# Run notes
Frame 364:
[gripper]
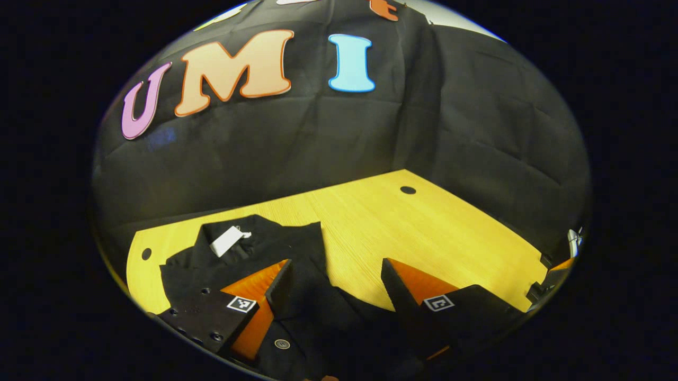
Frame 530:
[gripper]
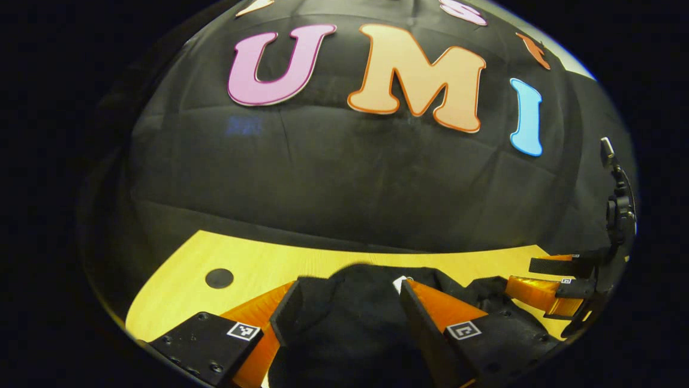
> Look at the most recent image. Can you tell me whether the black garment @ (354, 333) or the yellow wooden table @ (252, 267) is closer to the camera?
The black garment.
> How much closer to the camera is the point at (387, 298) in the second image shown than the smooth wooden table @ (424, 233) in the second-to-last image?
4.1 inches.
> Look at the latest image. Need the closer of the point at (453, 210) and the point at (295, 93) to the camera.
The point at (295, 93).
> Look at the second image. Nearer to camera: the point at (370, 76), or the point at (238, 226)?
The point at (370, 76).
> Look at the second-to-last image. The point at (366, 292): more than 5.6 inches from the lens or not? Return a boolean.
True
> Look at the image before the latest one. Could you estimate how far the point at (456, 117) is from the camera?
Around 17.1 inches.
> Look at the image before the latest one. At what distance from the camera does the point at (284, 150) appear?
Around 17.9 inches.
